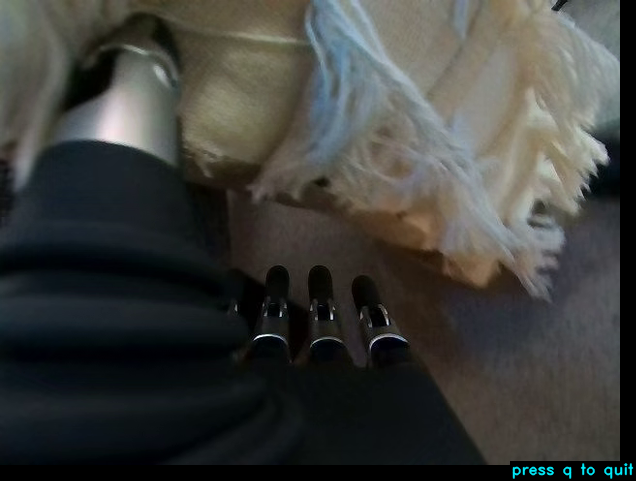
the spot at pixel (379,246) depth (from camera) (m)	0.382
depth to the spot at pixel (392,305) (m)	0.365
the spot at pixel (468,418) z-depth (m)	0.316
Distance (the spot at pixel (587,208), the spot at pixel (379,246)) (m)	0.197
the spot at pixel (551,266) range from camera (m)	0.303
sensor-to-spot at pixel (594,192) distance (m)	0.298
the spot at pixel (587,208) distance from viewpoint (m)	0.298
